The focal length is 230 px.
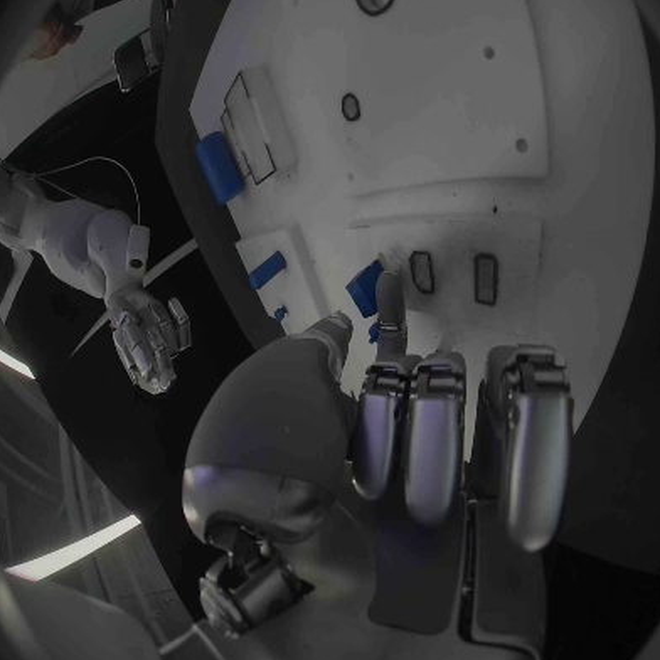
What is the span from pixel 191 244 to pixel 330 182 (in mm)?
1228

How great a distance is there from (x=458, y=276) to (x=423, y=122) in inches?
2.51

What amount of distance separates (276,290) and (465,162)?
22.9 cm

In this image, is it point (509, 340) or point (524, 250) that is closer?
point (524, 250)

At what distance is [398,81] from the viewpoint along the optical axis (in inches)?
2.99

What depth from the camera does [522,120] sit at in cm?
5.1

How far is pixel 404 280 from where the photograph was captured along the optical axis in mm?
136

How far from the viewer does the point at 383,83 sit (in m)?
0.081

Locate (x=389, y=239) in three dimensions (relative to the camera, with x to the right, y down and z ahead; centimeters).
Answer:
(3.5, -4.2, 12.8)

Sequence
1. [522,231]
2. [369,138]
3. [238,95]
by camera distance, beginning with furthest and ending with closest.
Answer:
[238,95], [369,138], [522,231]

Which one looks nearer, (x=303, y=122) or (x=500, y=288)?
(x=500, y=288)

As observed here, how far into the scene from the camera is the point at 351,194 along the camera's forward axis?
13.1cm

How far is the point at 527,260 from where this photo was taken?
0.247 feet

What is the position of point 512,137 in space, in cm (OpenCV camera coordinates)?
(6.7, -5.9, 5.7)

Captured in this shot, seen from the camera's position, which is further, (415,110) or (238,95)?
(238,95)

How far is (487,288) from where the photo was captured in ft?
0.320

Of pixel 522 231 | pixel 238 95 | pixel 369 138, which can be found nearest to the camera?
pixel 522 231

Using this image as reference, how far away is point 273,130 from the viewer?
139mm

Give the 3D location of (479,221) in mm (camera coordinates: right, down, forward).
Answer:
(67, -40, 86)

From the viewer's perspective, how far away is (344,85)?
0.307ft

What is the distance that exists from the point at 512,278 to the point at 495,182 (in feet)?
0.119

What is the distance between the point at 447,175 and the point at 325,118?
3.11 inches

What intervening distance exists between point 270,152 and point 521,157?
0.149 m
